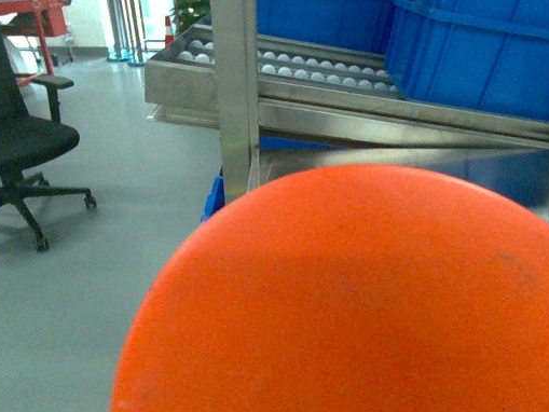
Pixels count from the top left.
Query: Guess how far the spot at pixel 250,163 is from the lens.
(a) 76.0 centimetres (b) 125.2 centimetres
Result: a
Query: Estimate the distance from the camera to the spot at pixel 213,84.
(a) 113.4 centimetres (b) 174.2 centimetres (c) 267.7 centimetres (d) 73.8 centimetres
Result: d
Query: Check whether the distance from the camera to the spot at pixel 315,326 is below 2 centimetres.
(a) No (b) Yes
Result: a
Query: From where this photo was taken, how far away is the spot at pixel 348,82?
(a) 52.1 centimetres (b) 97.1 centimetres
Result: b
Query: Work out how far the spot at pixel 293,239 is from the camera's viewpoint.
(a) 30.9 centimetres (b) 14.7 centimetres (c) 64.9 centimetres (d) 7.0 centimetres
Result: d
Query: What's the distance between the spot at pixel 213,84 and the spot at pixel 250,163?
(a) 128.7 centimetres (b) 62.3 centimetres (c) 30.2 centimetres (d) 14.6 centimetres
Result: d
